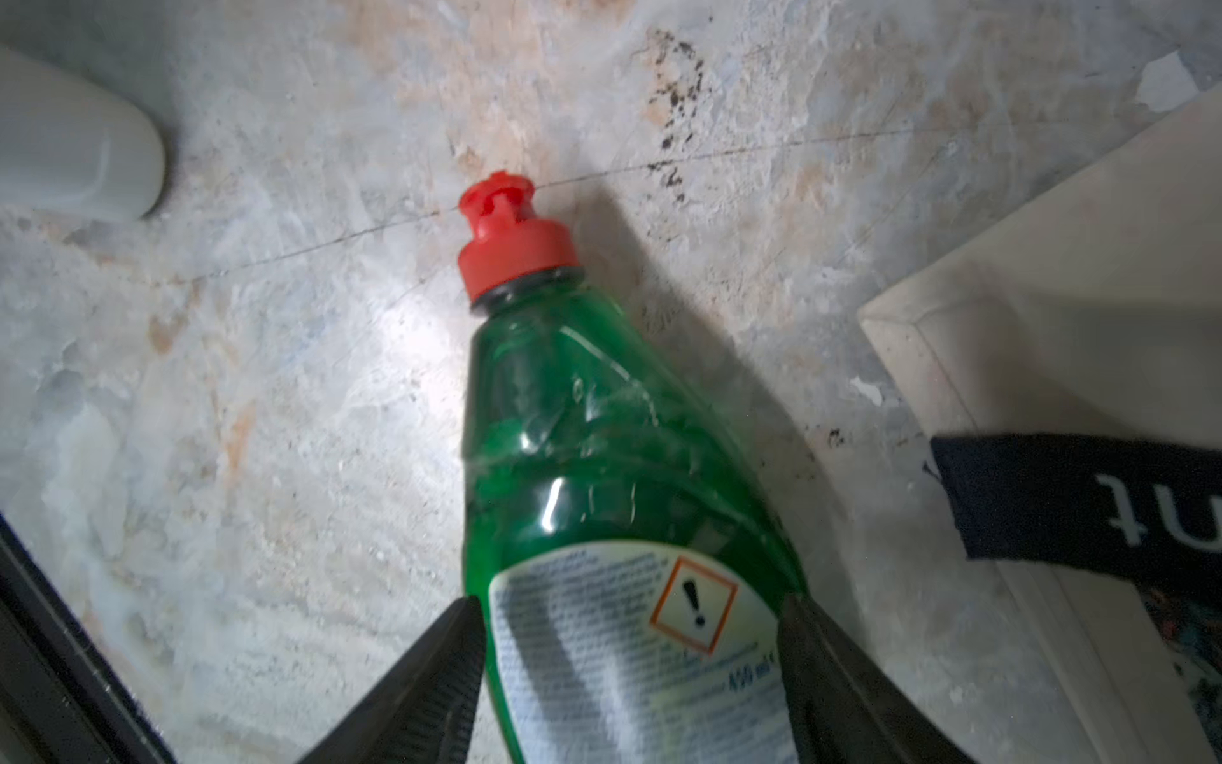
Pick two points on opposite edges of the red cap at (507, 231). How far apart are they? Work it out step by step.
Physical size: about 2.6 cm
Edges: (489, 177), (522, 275)
Apparent size = sqrt((522 - 489)^2 + (275 - 177)^2) = 103 px
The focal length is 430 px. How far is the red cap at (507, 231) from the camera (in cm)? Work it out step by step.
Distance from the camera = focal length * physical size / apparent size = 430 * 2.6 / 103 = 10.9 cm
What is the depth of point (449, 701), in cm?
7.7
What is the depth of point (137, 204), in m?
0.13
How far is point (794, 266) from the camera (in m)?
0.13
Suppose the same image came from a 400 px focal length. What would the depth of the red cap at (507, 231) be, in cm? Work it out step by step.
Distance from the camera = focal length * physical size / apparent size = 400 * 2.6 / 103 = 10.1 cm
